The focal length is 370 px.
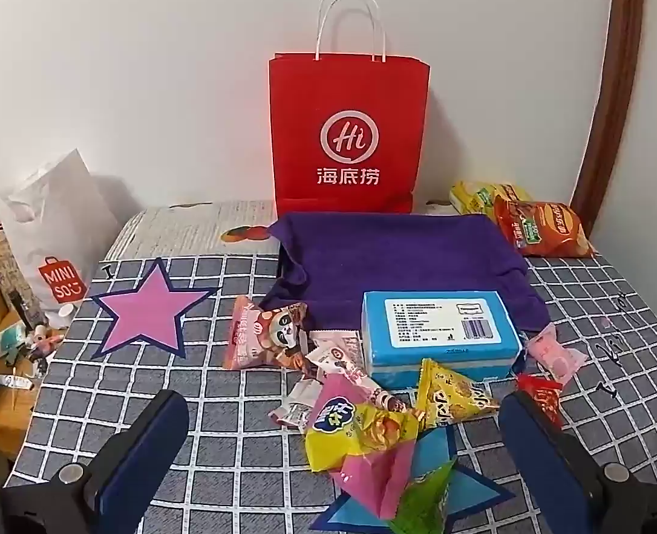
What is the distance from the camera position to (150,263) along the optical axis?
1.675ft

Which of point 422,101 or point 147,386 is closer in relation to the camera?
point 147,386

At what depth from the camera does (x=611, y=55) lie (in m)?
0.525

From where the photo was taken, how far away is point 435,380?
0.323 meters

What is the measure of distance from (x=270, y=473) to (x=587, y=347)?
0.410 metres

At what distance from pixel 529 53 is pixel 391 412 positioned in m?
0.685

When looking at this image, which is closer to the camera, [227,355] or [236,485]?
[236,485]

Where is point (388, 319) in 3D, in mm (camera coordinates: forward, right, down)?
(362, 59, 52)

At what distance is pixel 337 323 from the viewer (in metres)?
0.419

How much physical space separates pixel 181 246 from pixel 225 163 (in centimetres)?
18.3

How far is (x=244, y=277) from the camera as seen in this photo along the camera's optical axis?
498 mm

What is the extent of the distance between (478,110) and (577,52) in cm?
28.2

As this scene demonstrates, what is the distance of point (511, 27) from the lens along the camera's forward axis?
52.5cm

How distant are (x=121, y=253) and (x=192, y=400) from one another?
328mm

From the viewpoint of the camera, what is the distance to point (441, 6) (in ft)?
1.656

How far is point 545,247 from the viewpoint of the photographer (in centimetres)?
54.4

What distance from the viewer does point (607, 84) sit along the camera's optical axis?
567 millimetres

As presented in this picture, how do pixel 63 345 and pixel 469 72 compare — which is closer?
pixel 63 345

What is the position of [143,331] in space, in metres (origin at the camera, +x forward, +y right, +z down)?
(0.414, -0.230, 0.076)

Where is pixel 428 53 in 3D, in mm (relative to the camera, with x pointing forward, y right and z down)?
(559, 170, -377)

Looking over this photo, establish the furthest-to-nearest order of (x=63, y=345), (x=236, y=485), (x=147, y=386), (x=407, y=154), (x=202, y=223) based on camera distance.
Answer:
(x=202, y=223) > (x=407, y=154) > (x=63, y=345) > (x=147, y=386) > (x=236, y=485)

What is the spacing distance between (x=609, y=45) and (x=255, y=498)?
98.1 cm

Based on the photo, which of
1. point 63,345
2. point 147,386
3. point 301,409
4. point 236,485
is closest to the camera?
point 236,485
